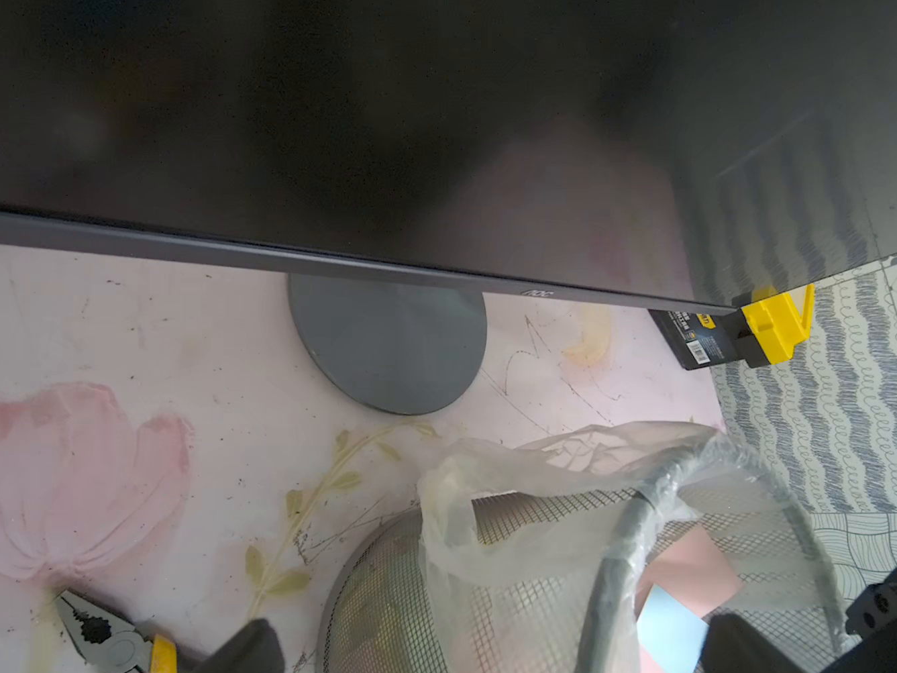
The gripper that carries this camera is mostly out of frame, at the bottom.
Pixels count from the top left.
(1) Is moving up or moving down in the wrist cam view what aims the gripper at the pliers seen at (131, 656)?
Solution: Move the hand down.
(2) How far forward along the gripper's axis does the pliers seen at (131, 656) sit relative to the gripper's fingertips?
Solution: The pliers seen at (131, 656) are 3.9 inches ahead.
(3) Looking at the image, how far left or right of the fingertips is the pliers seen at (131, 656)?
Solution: 8.0 inches to the left or so.
